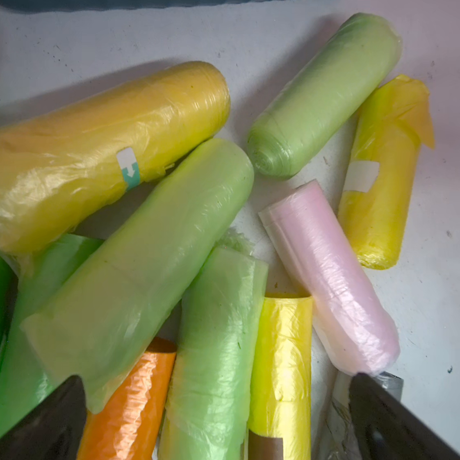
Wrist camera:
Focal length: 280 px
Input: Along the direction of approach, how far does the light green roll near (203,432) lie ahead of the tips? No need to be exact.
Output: 1 in
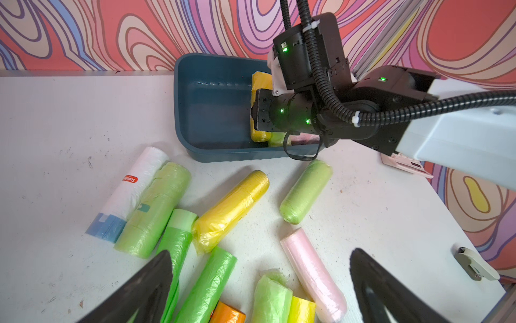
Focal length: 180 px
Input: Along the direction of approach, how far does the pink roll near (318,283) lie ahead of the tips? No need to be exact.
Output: 4 in
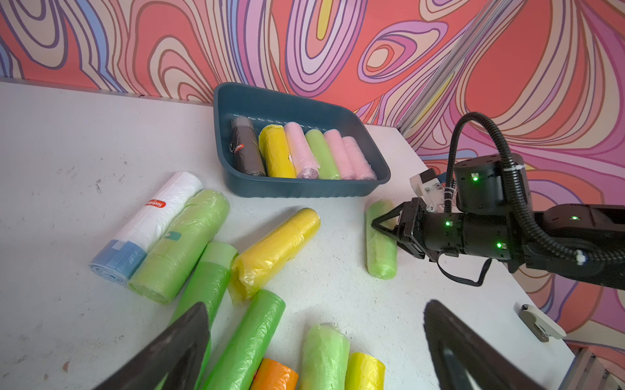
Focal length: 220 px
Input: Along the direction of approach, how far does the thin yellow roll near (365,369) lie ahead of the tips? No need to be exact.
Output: 3 in
